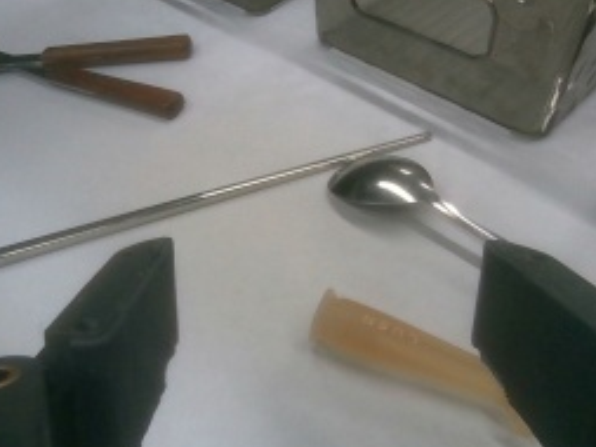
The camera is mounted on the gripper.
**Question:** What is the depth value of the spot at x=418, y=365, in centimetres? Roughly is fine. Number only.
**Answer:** 17

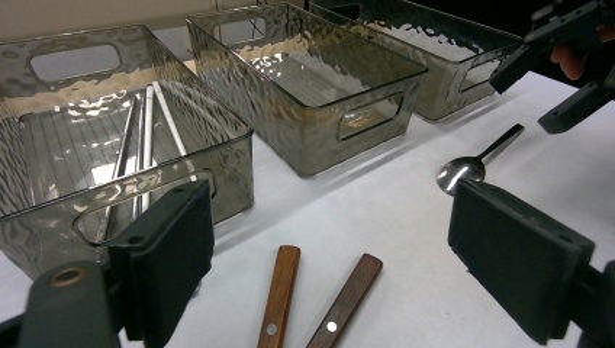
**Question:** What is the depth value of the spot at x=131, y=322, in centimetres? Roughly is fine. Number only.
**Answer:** 6

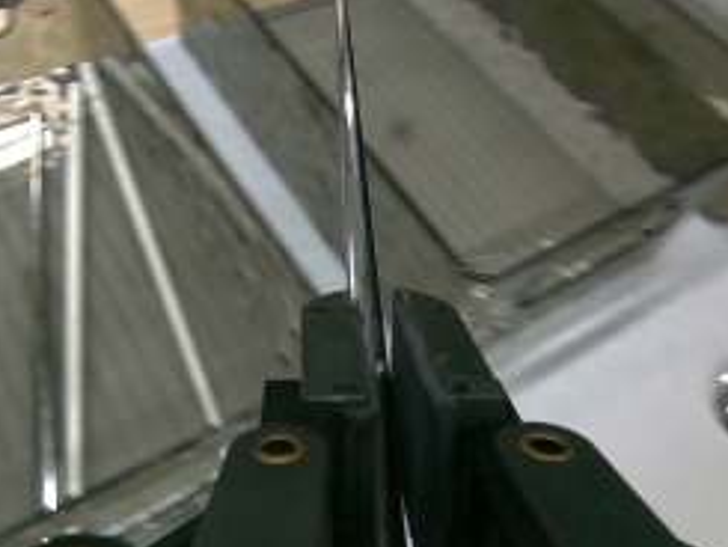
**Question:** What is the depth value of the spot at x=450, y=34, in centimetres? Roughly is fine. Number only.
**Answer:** 41

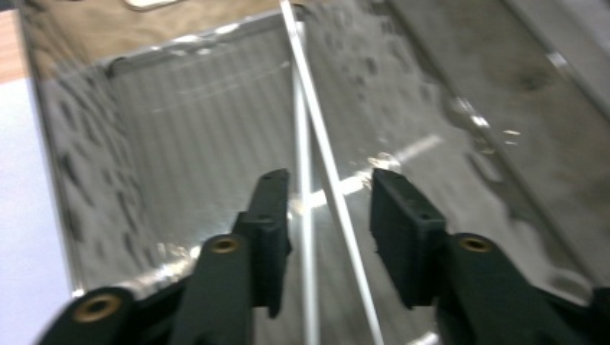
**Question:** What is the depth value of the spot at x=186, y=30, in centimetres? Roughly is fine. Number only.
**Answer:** 22

